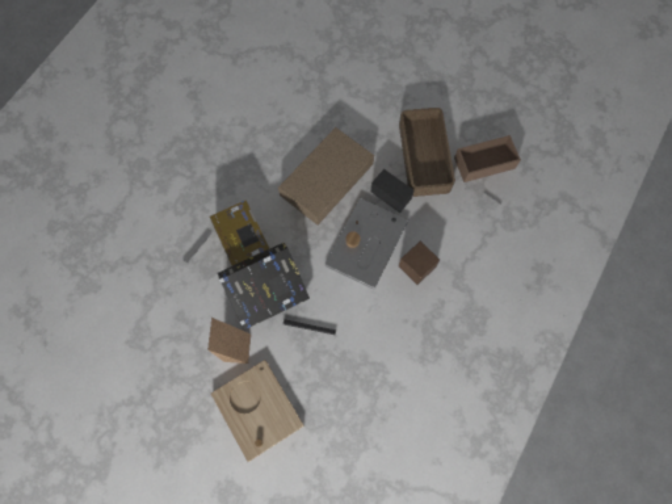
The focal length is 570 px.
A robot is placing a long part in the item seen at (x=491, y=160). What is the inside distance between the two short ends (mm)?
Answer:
Approx. 85 mm
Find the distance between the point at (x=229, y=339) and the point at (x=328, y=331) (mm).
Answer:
Approx. 149 mm
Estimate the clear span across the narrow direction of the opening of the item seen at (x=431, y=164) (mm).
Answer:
Approx. 62 mm
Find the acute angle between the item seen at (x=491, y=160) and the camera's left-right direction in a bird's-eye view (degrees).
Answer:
Approx. 16°
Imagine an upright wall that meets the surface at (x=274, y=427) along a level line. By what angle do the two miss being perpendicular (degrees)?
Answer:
Approx. 0°
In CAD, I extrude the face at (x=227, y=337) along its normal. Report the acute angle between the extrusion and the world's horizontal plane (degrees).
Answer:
Approx. 18°
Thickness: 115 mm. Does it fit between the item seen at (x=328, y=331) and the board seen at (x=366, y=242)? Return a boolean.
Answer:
False
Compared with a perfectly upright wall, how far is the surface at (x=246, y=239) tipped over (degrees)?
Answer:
Approx. 90°
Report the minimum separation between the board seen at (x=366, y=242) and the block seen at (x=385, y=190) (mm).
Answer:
Approx. 8 mm
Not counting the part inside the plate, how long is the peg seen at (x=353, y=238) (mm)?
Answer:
Approx. 12 mm
